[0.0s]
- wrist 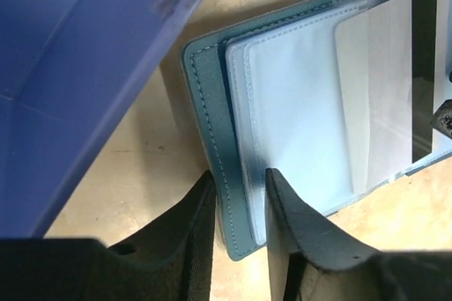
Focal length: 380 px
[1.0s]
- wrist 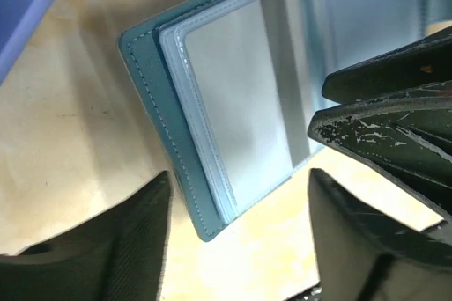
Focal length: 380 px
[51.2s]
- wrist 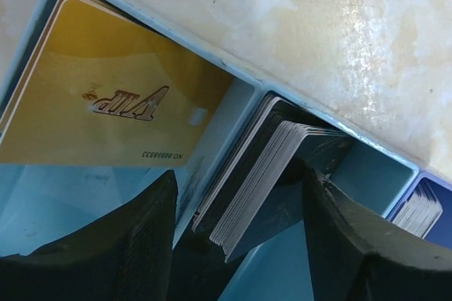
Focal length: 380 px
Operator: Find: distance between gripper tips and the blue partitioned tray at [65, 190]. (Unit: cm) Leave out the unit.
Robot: 11.1
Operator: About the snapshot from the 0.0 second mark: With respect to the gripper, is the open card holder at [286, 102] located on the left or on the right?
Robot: right
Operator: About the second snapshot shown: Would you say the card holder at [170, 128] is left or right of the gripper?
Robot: left
